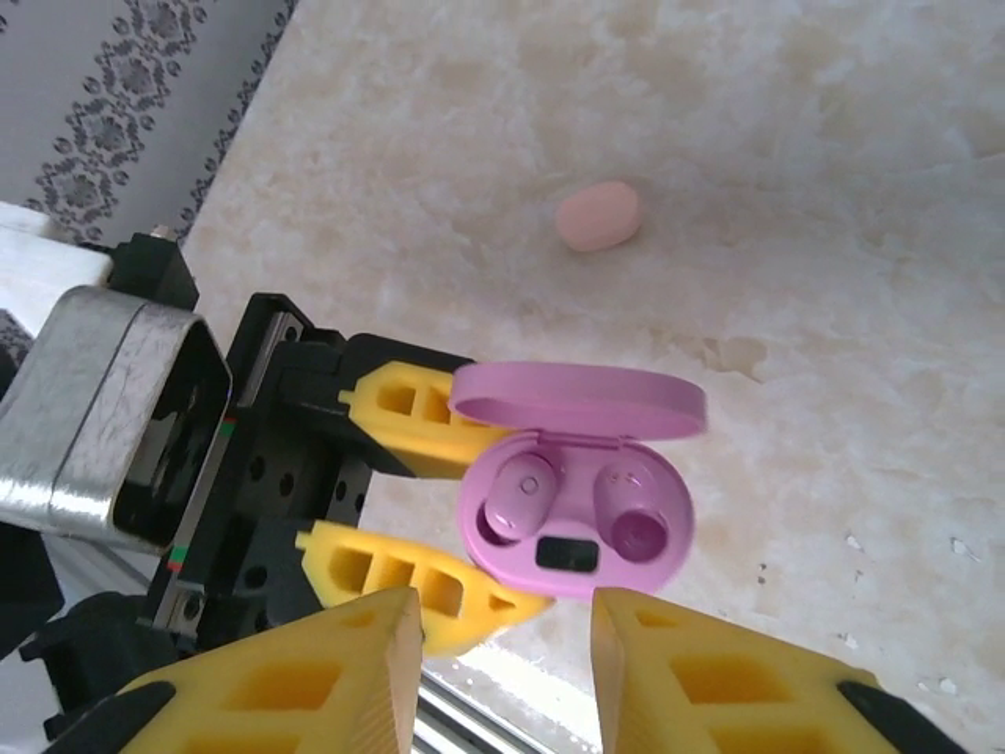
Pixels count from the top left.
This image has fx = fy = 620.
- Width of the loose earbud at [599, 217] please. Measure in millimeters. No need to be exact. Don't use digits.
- Fifty-nine millimetres
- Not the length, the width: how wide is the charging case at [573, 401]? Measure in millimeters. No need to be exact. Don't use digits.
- Fifty-six millimetres
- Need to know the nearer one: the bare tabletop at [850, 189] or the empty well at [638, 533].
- The empty well
